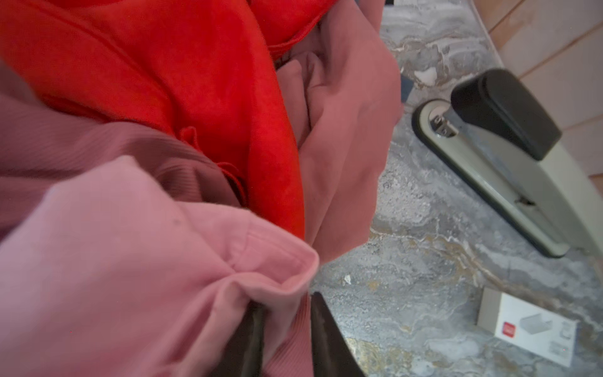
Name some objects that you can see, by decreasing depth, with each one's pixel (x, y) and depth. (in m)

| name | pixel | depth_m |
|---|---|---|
| dusty pink cloth | [339, 85] | 0.129 |
| red cloth | [201, 74] | 0.117 |

